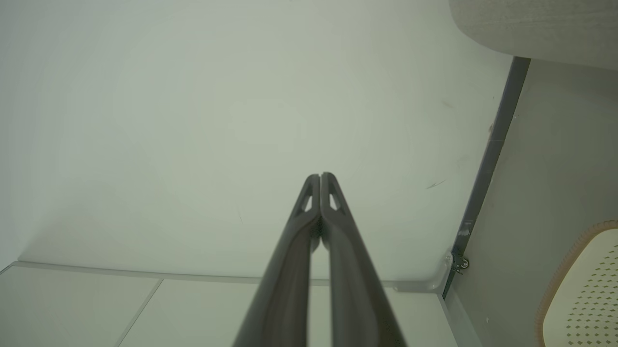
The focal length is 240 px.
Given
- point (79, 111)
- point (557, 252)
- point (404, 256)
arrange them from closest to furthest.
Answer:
point (557, 252) → point (79, 111) → point (404, 256)

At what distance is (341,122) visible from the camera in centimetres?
69.7

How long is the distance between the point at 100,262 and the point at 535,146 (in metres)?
1.732

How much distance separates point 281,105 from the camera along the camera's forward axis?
0.679m

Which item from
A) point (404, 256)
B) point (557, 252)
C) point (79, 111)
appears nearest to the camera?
point (557, 252)

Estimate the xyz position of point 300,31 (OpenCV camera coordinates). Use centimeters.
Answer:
(-2.2, -39.6, 57.7)

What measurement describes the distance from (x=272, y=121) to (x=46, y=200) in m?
1.000

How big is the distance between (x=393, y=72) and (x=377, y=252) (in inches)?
26.40

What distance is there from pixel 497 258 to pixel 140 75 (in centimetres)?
120.3

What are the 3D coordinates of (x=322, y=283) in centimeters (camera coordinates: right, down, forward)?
(5.6, 39.8, 103.6)

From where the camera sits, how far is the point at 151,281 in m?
1.061

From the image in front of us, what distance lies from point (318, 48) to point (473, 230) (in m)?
0.817

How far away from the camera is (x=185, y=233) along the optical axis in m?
0.966

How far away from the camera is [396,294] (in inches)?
39.90

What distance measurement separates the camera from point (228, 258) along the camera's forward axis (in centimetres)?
102.9

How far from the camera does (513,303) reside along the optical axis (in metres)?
0.672

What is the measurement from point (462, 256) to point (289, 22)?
1.009m

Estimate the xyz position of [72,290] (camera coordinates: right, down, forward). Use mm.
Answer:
(-1054, 439, 1006)

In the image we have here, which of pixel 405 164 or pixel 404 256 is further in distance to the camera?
pixel 404 256

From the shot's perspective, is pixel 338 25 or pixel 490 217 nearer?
pixel 338 25

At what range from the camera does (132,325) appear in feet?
2.922

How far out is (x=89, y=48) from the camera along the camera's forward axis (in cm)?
60.9

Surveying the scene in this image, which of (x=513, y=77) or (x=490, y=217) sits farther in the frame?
(x=490, y=217)
